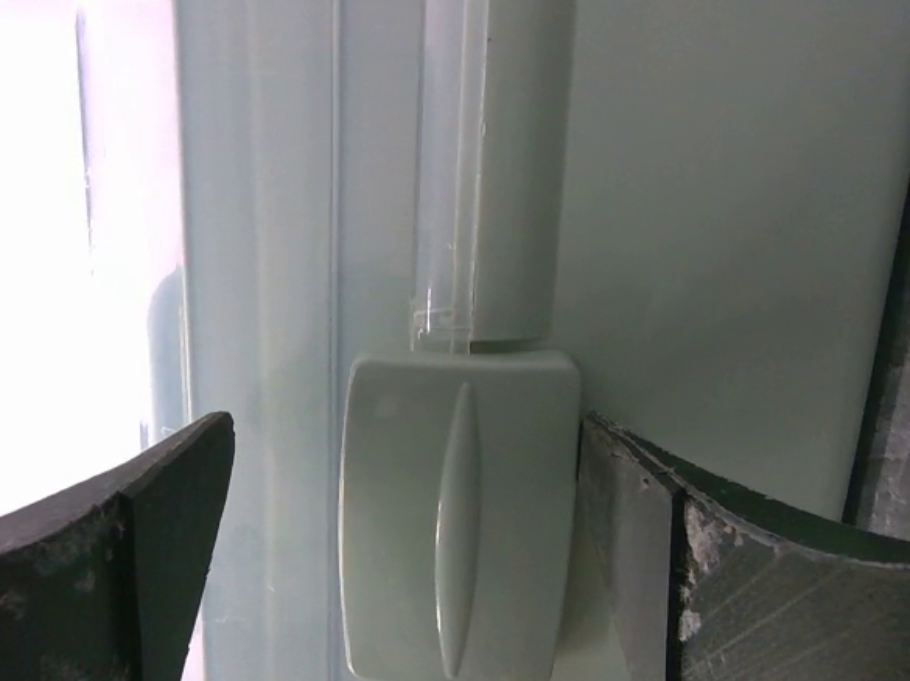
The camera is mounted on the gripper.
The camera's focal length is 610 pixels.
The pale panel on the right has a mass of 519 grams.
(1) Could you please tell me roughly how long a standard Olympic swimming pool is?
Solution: 50 metres
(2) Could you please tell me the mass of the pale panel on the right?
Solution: 519 grams
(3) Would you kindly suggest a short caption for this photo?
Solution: Gripper around a ridged knob
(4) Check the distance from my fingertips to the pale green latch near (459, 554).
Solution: 0.034 m
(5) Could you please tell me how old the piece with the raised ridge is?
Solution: I'm sorry, but its age can't be told from the photo.
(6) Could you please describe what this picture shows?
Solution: Two dark, worn gripper fingers sit on either side of a pale grey-green, rounded rectangular piece with a raised vertical ridge, next to smooth panels and a bright white area on the left.
